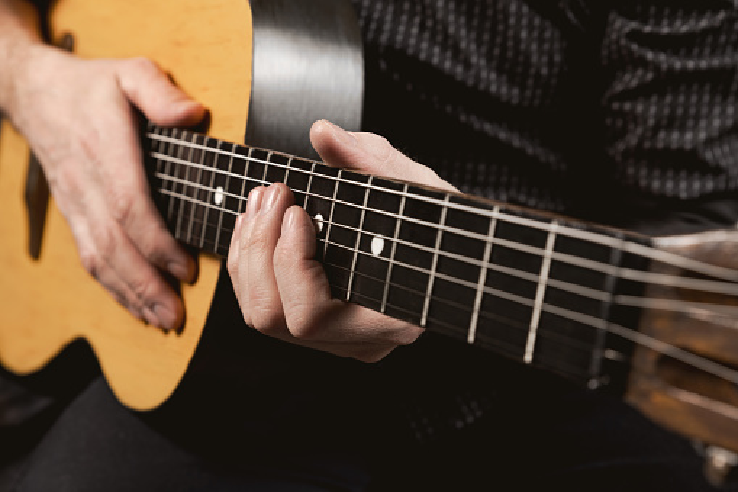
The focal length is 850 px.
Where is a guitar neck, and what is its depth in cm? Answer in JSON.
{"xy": [424, 251], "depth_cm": 32.8}
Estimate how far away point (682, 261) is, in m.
0.267
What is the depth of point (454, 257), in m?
0.317
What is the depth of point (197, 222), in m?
0.463
